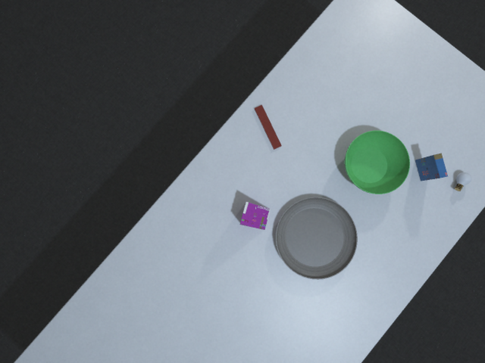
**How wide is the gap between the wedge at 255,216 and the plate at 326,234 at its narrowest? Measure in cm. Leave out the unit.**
2.9

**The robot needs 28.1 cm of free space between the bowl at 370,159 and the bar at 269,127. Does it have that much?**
no

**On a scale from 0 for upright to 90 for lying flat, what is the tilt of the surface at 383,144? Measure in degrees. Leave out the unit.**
40

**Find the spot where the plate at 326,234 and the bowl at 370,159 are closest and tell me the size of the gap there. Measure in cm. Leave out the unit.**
5.6

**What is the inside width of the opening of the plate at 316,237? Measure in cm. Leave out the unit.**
18.4

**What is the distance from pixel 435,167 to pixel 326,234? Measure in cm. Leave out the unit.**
27.9

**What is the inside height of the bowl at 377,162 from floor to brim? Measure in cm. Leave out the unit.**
4.8

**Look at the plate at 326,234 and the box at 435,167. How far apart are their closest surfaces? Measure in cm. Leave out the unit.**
19.5

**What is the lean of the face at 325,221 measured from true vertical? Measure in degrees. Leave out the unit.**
90

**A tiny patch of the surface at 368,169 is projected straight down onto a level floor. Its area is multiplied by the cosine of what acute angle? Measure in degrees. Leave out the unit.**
0

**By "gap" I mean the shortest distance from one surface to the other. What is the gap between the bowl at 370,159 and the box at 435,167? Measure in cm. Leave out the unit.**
3.9

